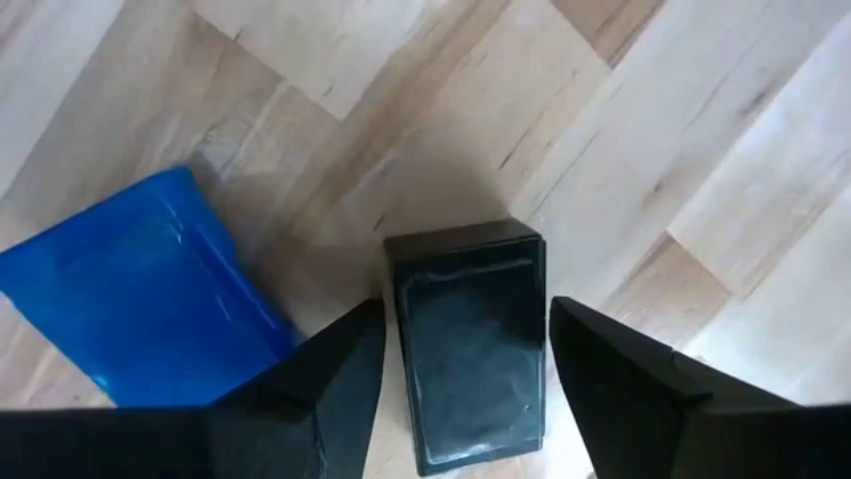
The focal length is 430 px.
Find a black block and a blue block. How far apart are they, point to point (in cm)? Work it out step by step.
Black block: pixel (468, 270), depth ≈ 9.3 cm
Blue block: pixel (128, 285), depth ≈ 7.6 cm
Offset in the image plane ≈ 6.2 cm
Depth offset = 9.3 − 7.6 = 1.7 cm
Straight-line distance = √(offset in the image plane² + depth offset²) = √(6.2² + 1.7²) = 6.4 cm
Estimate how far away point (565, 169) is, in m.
0.109
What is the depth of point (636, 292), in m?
0.125
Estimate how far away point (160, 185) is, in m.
0.078
